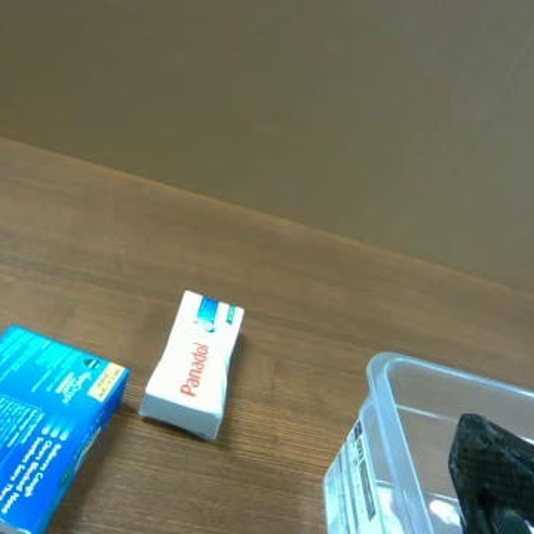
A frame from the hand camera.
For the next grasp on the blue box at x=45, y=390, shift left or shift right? Left, as far as I can tell.
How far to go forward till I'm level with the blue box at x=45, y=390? 133 millimetres.
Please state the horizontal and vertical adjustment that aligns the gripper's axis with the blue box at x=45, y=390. Move 95 millimetres to the left and 101 millimetres down.
